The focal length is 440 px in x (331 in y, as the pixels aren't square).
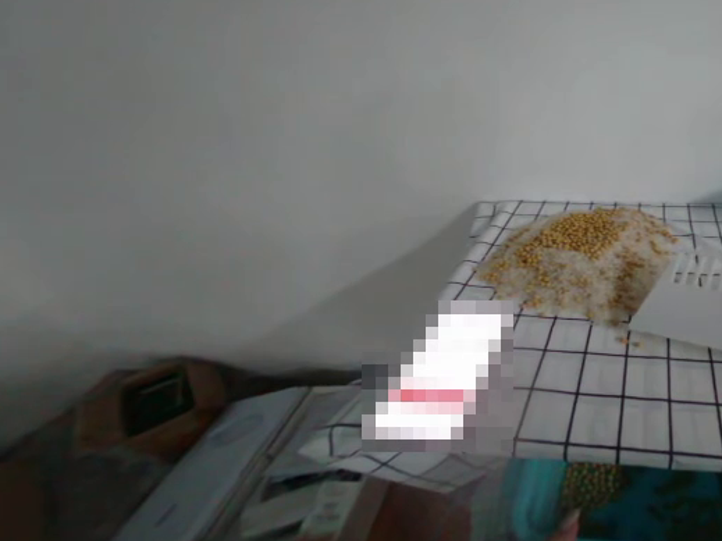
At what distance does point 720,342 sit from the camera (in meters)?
0.335

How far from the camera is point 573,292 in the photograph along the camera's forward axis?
45.1 cm

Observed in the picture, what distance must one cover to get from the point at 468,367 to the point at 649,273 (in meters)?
0.220

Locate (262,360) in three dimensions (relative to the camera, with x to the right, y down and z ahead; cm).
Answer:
(-19.0, 26.4, 135.1)

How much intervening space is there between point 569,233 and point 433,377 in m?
0.251

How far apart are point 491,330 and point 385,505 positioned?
848 millimetres

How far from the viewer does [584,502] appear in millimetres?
419

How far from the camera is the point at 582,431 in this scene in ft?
1.111

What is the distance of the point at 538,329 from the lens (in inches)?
17.23

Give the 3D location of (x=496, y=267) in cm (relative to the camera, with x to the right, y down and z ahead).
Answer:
(14.0, 0.4, 52.8)

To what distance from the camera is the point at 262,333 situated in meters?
1.322

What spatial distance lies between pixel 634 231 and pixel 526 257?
0.143 metres

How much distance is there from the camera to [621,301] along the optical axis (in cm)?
41.8

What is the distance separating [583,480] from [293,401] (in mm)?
904

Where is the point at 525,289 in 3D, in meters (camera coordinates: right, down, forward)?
(0.160, 0.038, 0.484)

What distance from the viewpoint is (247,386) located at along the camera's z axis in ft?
4.713

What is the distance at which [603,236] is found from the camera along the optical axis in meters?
0.485
